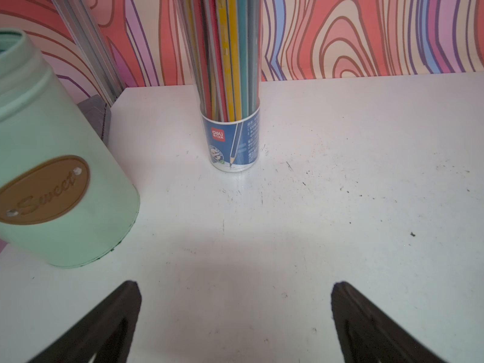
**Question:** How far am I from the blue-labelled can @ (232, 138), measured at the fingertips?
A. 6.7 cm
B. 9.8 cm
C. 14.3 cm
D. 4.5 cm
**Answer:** C. 14.3 cm

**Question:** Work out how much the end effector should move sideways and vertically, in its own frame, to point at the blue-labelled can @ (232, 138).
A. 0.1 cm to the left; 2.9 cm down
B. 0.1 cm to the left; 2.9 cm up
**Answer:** B. 0.1 cm to the left; 2.9 cm up

